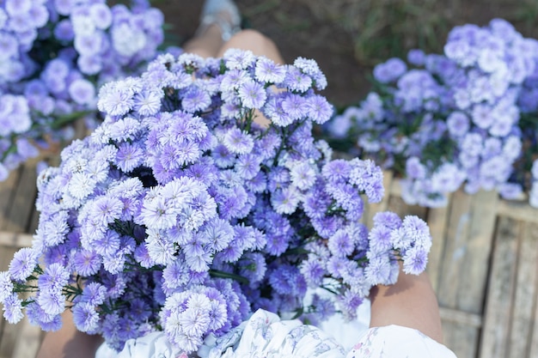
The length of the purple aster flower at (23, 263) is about 4 cm.
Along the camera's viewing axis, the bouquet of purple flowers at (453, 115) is 135 cm out.
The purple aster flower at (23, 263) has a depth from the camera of 96 cm.
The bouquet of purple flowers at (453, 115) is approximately 32 cm in width.
